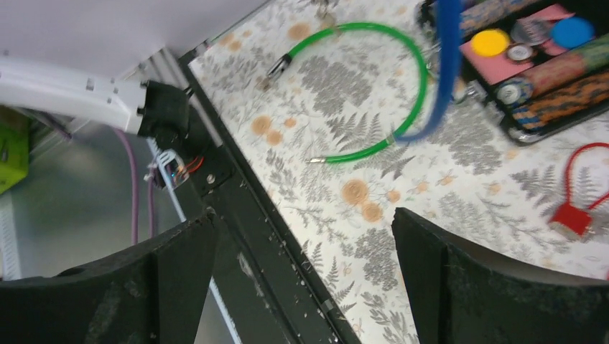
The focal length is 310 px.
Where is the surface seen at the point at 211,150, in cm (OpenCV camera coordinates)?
(-17.5, -4.7, 56.8)

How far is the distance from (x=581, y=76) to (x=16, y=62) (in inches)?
28.47

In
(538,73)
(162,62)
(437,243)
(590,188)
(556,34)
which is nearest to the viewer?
(437,243)

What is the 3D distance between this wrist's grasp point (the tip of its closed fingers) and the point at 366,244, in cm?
31.5

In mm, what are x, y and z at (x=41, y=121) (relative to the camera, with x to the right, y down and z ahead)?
(-586, -119, 676)

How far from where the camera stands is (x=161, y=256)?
91 millimetres

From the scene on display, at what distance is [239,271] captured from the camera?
47.4 centimetres

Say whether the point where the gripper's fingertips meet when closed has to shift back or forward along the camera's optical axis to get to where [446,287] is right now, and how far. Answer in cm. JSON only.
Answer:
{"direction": "back", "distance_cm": 5.7}

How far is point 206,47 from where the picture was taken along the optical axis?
0.713 meters

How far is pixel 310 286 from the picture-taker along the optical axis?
0.444 meters

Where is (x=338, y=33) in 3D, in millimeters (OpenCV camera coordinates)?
(60, -276, 599)

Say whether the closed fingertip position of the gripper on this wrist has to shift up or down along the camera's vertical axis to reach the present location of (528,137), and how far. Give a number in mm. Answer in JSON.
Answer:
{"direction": "up", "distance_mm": 68}

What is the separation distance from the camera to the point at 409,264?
126 mm

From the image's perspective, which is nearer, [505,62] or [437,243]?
[437,243]

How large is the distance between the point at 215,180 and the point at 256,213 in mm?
101

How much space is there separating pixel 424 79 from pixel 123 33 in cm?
62.0

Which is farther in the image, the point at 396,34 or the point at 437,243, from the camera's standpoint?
the point at 396,34

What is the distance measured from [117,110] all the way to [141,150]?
216 mm

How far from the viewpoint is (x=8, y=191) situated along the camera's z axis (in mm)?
684

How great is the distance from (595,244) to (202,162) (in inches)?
22.82

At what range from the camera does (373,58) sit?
556 millimetres

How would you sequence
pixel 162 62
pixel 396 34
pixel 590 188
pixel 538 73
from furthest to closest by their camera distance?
1. pixel 162 62
2. pixel 396 34
3. pixel 538 73
4. pixel 590 188

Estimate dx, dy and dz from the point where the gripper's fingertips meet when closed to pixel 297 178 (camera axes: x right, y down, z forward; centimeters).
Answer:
(-1.5, -1.4, 35.9)

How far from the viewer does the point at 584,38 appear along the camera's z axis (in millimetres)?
445

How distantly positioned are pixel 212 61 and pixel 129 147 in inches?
9.81

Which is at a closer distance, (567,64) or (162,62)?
(567,64)

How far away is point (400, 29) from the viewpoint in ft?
1.848
